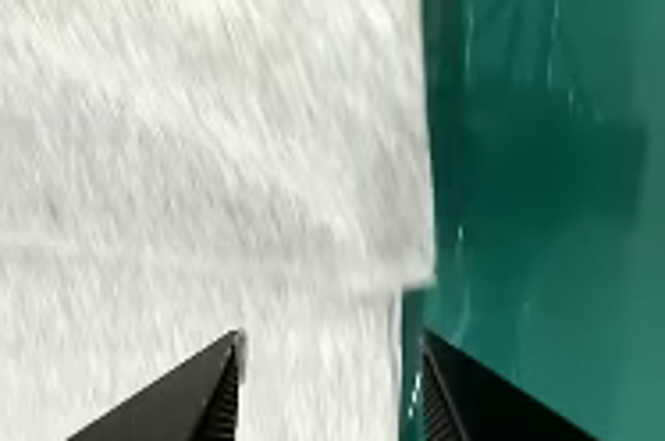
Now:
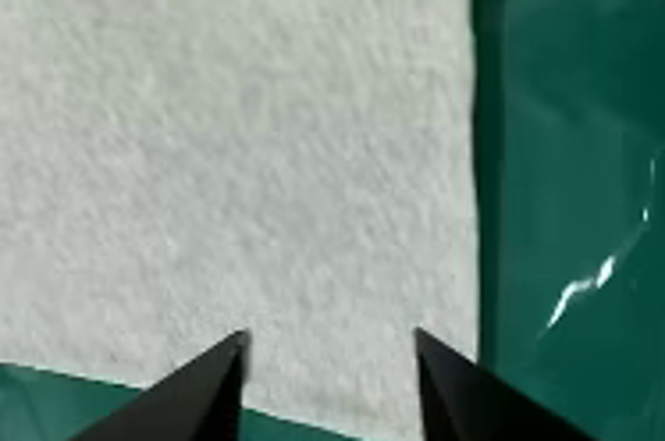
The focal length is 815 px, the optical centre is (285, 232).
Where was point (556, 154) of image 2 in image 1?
out of view
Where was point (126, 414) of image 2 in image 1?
on the gripper
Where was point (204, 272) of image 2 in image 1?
out of view
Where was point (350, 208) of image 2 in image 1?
out of view
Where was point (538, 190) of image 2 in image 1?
out of view
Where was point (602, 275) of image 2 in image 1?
out of view
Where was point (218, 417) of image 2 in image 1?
on the gripper
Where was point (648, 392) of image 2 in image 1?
out of view
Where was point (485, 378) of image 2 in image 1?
on the gripper
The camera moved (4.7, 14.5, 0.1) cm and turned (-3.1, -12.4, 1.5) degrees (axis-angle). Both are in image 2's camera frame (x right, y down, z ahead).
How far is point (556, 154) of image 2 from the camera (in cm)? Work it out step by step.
Same point in image 1: out of view, so can't triangulate
Estimated depth: about 25.7 cm
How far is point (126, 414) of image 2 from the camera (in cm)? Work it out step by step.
Same point in image 1: it moves with the camera, so can't triangulate
Estimated depth: about 12.6 cm
